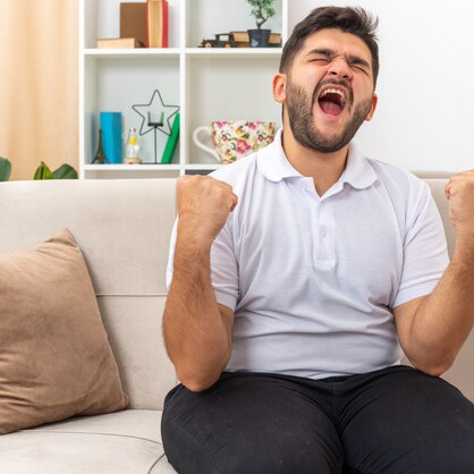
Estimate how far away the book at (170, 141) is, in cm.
346.3
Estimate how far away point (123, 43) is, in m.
3.406
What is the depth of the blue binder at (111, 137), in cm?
348.2
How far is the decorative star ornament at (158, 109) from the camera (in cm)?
359.6
